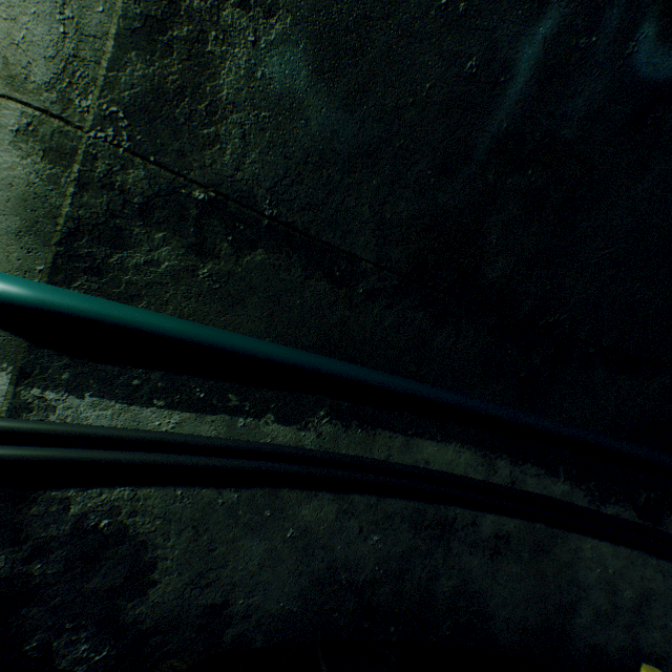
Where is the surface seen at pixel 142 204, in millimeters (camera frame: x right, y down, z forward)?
(-763, -519, 1324)

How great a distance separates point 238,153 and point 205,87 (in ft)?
0.78

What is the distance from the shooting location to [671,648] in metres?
2.25

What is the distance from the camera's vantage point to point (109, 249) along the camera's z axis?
1311 millimetres

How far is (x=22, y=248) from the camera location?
47.0 inches

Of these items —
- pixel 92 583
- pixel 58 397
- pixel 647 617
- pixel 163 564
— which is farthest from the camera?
pixel 647 617

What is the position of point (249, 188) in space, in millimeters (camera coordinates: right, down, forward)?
(-380, -648, 1476)

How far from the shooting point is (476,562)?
7.59 ft

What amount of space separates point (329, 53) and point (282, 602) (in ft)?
8.98

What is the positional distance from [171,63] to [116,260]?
743 millimetres

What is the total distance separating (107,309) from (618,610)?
361cm

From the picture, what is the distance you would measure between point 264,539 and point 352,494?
0.56 m

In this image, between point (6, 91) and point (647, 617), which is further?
point (647, 617)

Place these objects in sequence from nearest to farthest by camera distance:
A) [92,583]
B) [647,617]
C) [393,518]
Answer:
[92,583] < [393,518] < [647,617]

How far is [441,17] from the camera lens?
1326 mm

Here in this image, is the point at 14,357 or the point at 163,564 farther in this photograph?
the point at 163,564

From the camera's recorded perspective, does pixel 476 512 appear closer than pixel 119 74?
No

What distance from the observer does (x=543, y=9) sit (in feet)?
4.41

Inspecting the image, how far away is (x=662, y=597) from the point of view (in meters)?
2.29

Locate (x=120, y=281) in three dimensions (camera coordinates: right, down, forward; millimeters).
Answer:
(-869, -218, 1354)

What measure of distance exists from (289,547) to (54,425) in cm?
134

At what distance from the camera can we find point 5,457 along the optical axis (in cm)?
119

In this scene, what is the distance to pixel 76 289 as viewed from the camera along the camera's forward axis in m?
1.29
